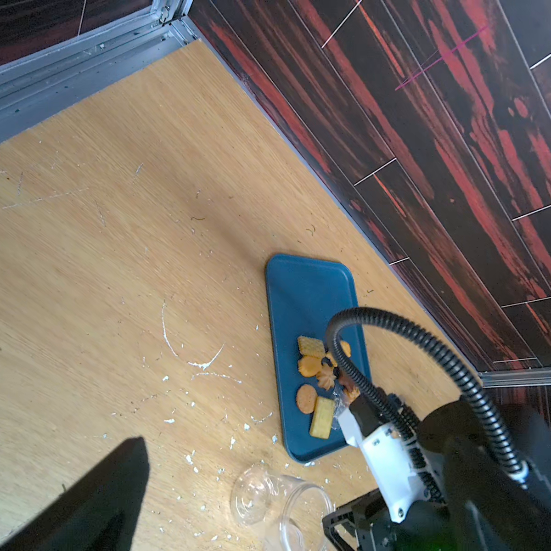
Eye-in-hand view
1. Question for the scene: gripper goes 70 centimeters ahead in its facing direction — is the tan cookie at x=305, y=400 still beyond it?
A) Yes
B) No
B
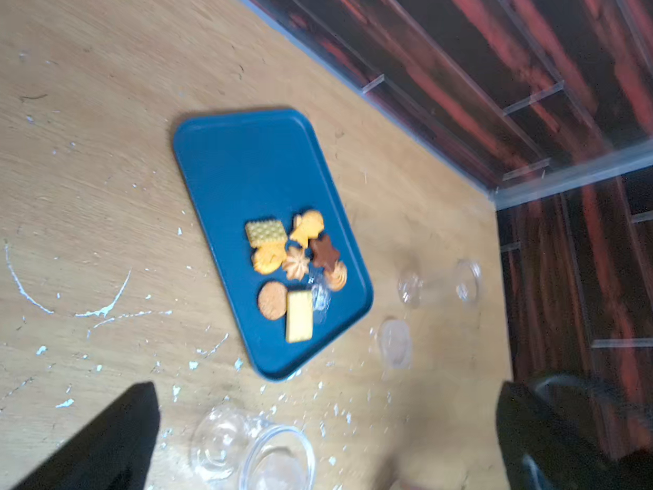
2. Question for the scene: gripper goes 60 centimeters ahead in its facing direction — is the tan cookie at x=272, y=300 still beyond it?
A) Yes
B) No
B
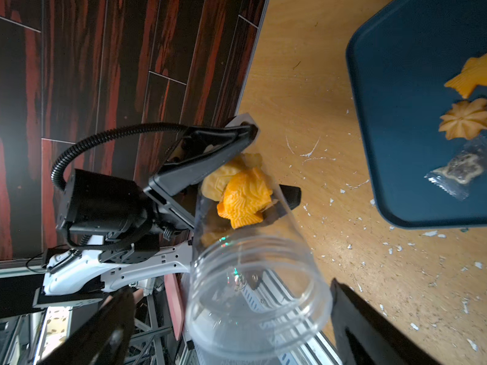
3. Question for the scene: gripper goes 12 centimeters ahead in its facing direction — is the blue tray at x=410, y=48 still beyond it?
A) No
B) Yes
B
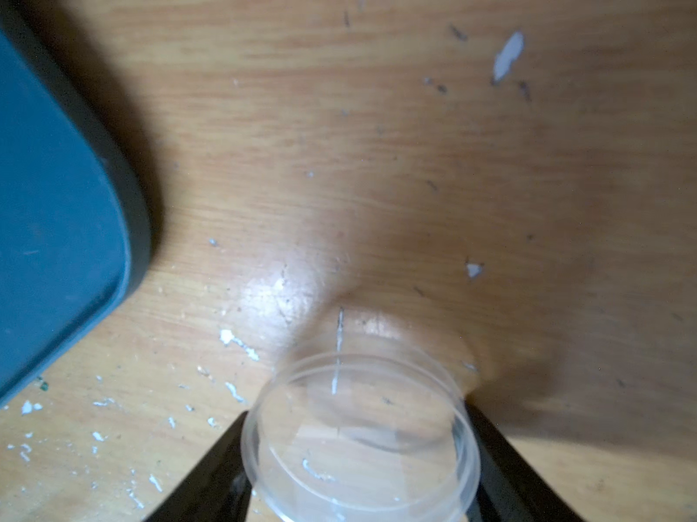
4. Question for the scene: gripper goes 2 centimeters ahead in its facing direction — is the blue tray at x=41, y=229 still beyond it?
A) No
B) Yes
B
